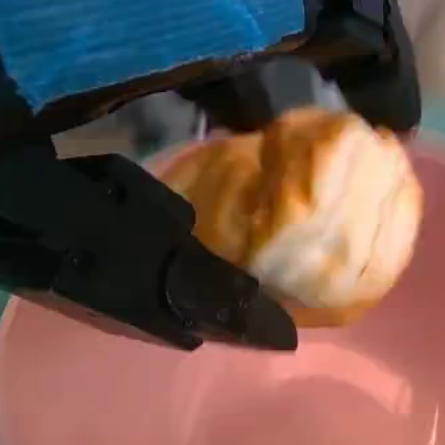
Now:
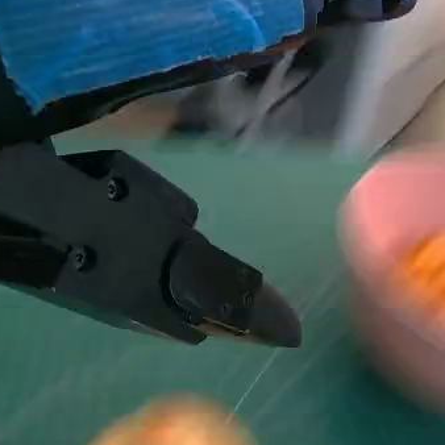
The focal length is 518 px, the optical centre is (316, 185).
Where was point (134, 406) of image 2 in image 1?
out of view
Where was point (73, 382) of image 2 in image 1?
out of view
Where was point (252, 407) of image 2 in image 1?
out of view
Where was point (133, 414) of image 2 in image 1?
out of view
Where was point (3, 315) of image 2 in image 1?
out of view
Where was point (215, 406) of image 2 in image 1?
out of view
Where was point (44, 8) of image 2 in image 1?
on the gripper
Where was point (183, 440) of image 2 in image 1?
out of view
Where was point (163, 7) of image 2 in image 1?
on the gripper
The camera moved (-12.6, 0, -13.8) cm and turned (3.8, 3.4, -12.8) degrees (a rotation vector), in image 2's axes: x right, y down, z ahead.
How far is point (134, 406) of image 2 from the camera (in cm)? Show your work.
In image 1: out of view, so can't triangulate
Depth ~ 28.1 cm
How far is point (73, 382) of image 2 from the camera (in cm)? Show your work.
In image 1: out of view, so can't triangulate
Depth ~ 28.3 cm
